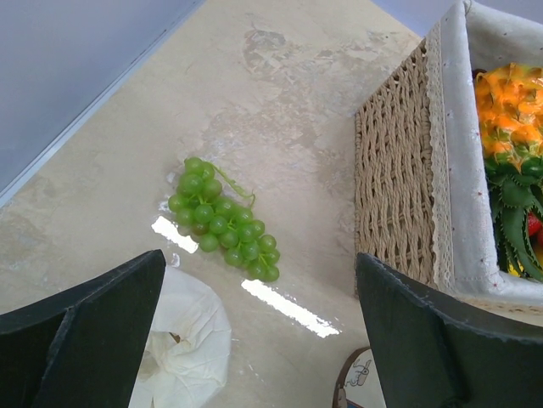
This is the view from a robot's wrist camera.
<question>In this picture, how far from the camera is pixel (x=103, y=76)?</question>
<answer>38.5 cm.</answer>
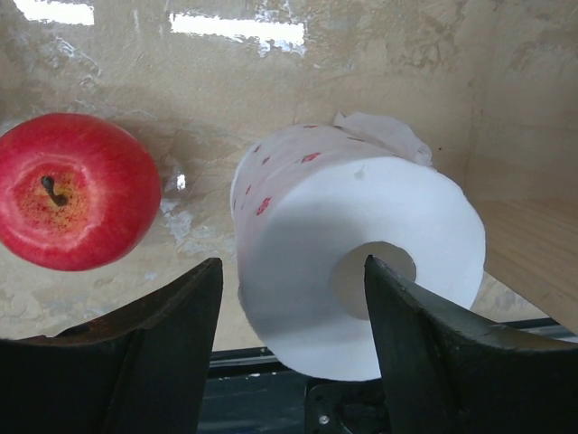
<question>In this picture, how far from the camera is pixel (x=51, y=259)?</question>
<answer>16.5 cm.</answer>
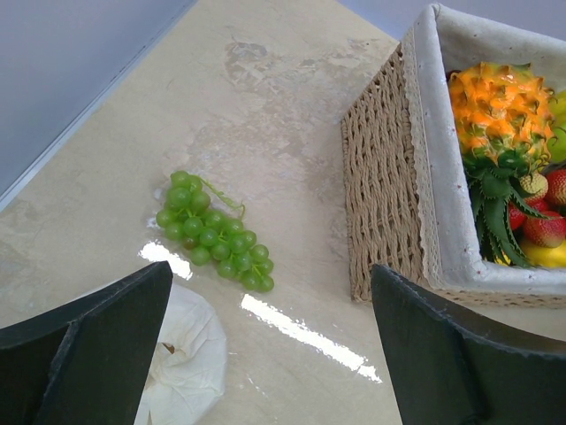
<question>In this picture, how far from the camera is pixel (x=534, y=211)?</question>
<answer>27.6 cm.</answer>
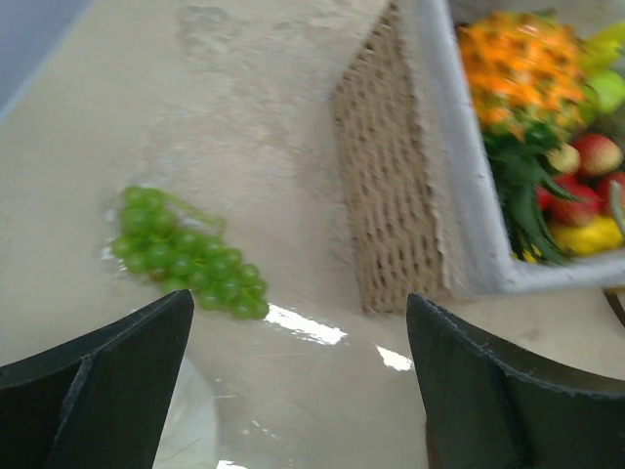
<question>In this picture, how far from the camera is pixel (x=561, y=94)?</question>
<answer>24.6 cm.</answer>
